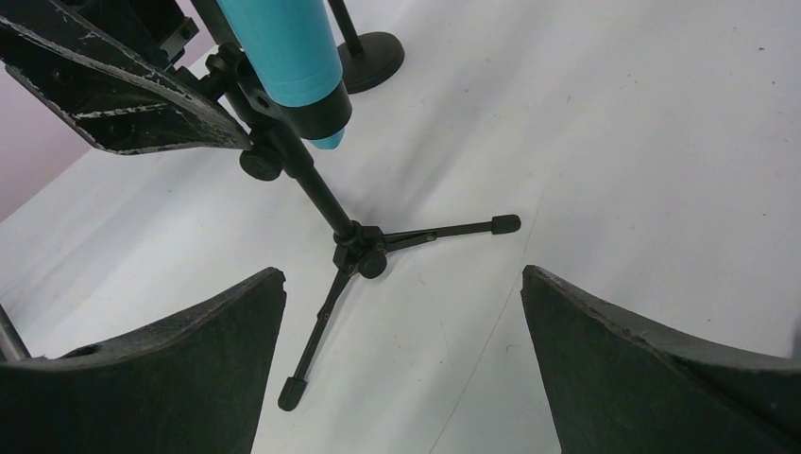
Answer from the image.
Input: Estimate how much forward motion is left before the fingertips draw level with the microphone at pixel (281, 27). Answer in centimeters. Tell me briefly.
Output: Looks like 5.4 centimeters.
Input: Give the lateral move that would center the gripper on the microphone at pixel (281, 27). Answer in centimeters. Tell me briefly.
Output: Estimate: 4.0 centimeters left.
